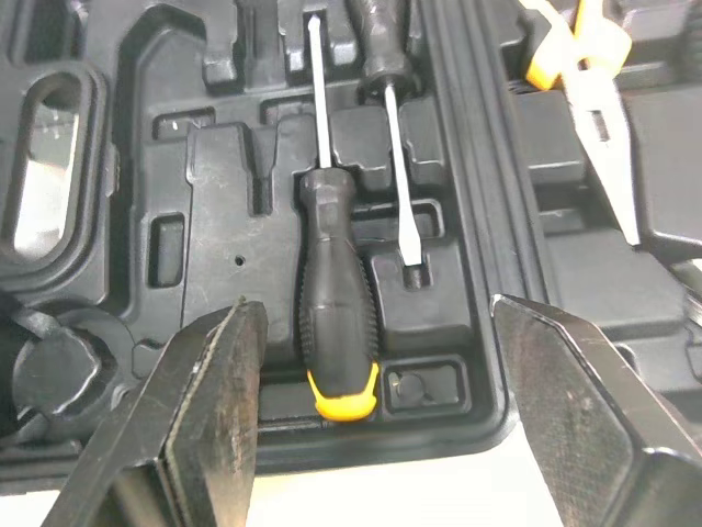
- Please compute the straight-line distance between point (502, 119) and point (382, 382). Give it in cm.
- around 10.1 centimetres
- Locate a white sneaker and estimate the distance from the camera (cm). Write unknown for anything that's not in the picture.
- unknown
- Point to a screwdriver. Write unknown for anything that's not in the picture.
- (335, 318)
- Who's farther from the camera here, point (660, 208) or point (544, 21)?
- point (544, 21)
